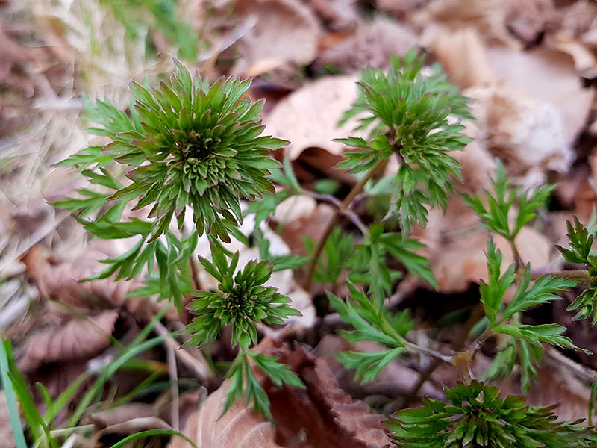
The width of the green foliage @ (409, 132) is 4 cm.
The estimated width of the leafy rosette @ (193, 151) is 4 cm.
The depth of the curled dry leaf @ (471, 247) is 23 cm.
